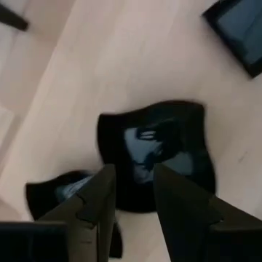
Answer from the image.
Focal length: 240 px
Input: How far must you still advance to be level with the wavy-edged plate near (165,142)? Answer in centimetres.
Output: 8.3 centimetres
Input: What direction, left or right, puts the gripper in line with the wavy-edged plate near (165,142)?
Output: right
